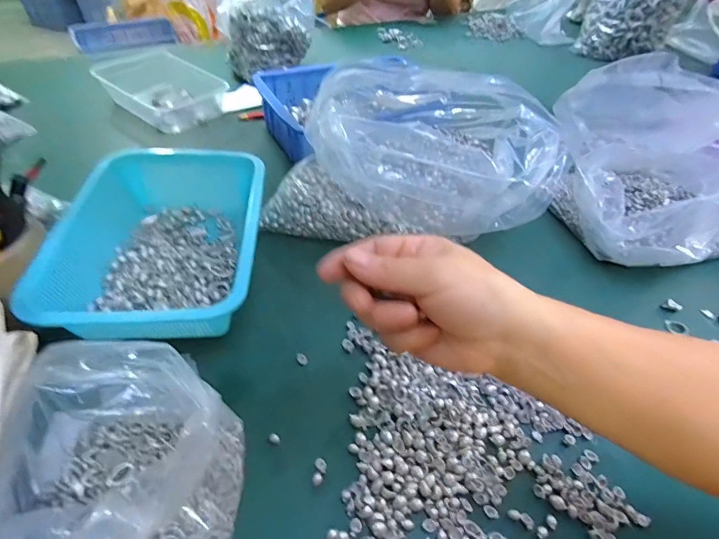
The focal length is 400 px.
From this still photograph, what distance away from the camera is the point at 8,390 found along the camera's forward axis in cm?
25.8

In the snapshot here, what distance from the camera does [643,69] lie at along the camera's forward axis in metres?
0.589

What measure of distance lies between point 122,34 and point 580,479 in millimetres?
2803

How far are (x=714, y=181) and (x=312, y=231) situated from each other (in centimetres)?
53.4

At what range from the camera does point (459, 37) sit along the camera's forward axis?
1.135 metres

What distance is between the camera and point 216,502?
30.0cm

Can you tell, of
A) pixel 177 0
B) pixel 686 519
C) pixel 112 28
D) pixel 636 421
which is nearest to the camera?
pixel 636 421

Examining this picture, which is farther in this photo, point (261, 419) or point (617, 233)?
point (617, 233)

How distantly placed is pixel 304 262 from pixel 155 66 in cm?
54.1

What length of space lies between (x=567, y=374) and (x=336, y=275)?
0.466ft

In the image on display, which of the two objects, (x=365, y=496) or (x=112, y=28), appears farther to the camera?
(x=112, y=28)

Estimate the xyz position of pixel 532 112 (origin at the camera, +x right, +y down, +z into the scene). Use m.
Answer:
(0.205, -0.186, 0.473)

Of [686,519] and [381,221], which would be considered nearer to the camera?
[686,519]

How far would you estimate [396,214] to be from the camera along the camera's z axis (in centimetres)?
47.4

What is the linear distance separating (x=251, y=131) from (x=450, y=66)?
2.086ft

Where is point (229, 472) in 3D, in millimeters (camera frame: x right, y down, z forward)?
(-102, 159, 313)

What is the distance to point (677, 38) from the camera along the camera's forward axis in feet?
3.670

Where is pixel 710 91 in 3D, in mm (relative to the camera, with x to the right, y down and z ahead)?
(466, -236, 532)

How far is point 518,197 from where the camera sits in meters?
0.450

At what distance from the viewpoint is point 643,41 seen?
3.364ft

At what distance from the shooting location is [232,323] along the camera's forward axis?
42.0 cm

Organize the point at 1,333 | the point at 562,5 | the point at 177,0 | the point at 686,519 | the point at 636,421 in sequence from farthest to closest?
the point at 177,0, the point at 562,5, the point at 686,519, the point at 1,333, the point at 636,421

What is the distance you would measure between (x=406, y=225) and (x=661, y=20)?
1022mm
